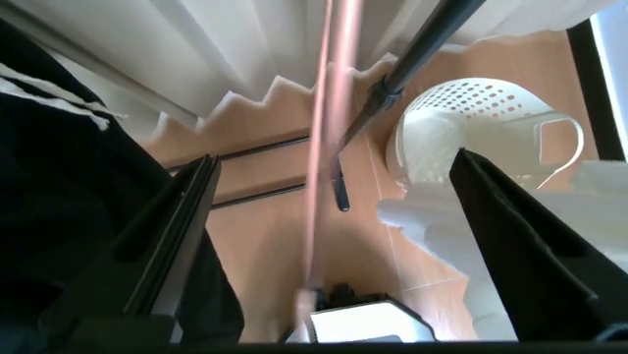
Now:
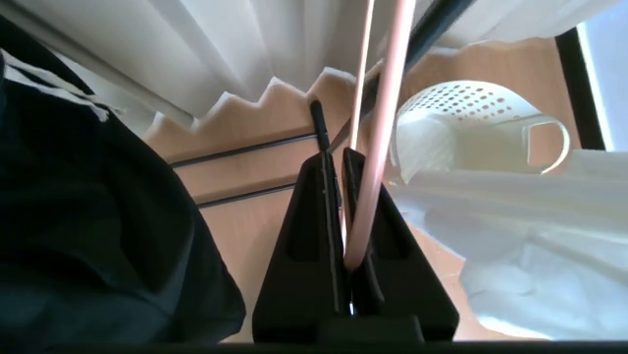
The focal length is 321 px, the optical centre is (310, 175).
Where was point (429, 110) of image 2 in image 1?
[436, 109]
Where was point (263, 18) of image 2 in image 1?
[265, 16]
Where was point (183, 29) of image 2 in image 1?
[184, 29]
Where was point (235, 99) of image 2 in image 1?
[239, 99]
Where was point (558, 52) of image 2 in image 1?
[570, 45]
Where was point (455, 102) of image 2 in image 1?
[464, 100]
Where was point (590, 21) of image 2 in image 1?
[601, 14]
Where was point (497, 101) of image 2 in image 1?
[506, 99]
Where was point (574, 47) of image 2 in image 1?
[587, 40]
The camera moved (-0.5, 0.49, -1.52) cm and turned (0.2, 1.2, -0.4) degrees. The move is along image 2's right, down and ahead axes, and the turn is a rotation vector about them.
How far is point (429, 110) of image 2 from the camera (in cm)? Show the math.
In image 1: (436, 109)
Lens distortion: small
With the camera's turn undone = (436, 109) rotated by (-0.2, -1.2, 0.4) degrees = (429, 112)
Disparity in y = 112 − 110 = 2 px, too small to triangulate
Depth by eye ≈ 110.3 cm
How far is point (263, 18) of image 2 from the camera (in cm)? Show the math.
In image 1: (265, 16)
Lens distortion: small
With the camera's turn undone = (265, 16) rotated by (-0.2, -1.2, 0.4) degrees = (259, 17)
Disparity in x = 259 − 263 = -4 px, too small to triangulate
Depth by eye ≈ 68.3 cm
